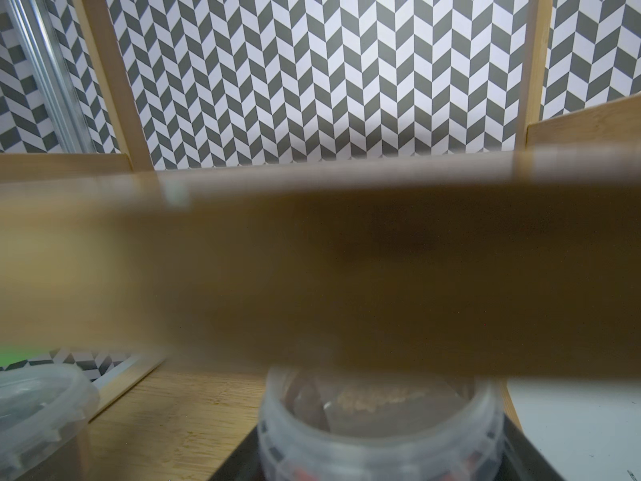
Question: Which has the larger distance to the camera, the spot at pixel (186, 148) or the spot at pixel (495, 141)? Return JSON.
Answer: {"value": "spot at pixel (186, 148)"}

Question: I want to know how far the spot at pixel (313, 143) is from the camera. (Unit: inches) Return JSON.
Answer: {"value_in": 17.5}

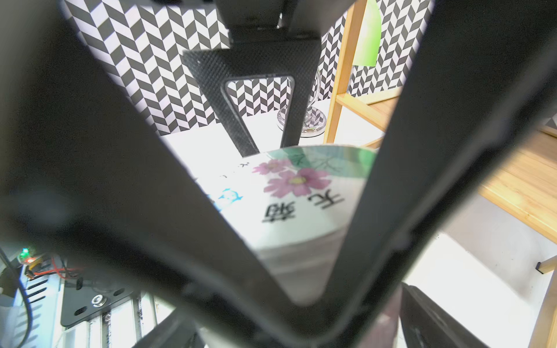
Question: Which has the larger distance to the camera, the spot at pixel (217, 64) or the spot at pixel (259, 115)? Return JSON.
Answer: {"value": "spot at pixel (259, 115)"}

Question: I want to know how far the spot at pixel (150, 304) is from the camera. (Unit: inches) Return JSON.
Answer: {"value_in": 9.0}

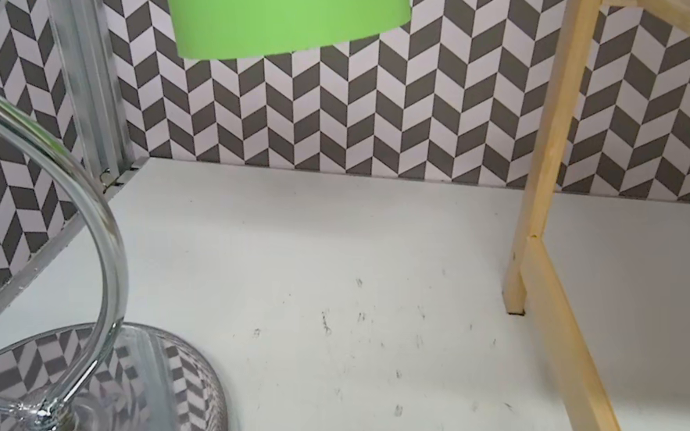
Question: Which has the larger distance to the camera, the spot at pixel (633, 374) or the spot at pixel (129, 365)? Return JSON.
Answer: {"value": "spot at pixel (633, 374)"}

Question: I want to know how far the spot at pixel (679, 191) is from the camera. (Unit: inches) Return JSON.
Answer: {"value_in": 19.4}

